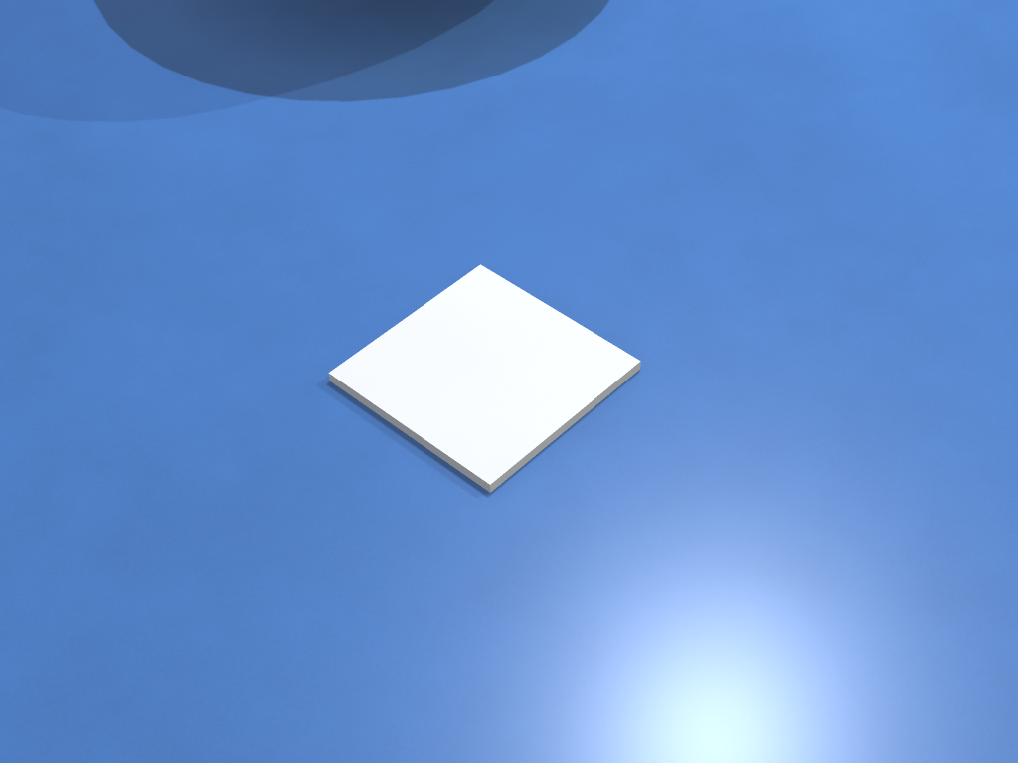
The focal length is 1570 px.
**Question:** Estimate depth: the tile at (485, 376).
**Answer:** 16.8 inches

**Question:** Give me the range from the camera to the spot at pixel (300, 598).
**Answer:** 14.9 inches

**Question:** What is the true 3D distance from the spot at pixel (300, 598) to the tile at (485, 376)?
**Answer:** 3.3 inches

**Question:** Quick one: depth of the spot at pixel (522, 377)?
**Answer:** 16.8 inches

